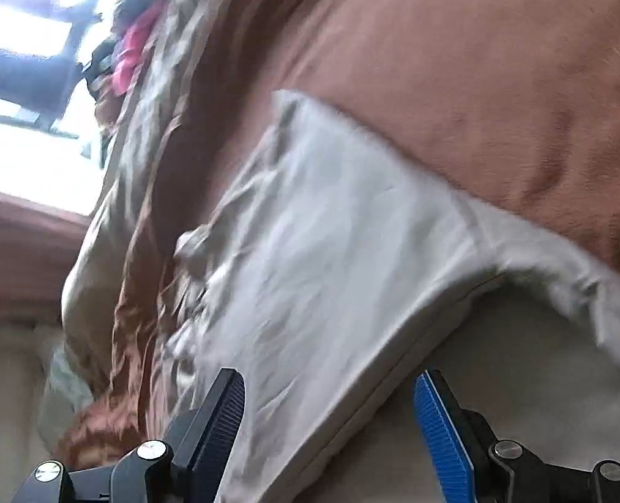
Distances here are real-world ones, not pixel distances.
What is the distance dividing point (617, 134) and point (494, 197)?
54 millimetres

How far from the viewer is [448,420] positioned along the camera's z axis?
3.24 inches

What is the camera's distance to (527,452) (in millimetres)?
64

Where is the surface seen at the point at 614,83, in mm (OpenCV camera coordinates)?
(100, -59, 89)

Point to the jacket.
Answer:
(335, 247)

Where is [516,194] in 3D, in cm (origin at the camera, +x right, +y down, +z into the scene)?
(7.3, -2.1, 12.1)

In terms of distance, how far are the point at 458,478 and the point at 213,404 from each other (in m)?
0.062

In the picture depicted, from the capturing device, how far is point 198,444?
7.6 centimetres

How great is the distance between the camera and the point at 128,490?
58 mm

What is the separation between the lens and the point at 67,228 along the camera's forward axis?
135.3 centimetres

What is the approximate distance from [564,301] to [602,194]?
35 mm

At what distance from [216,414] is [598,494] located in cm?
9.1

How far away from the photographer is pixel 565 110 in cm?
10.6

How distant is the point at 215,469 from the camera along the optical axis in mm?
80

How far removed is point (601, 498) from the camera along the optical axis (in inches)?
1.83
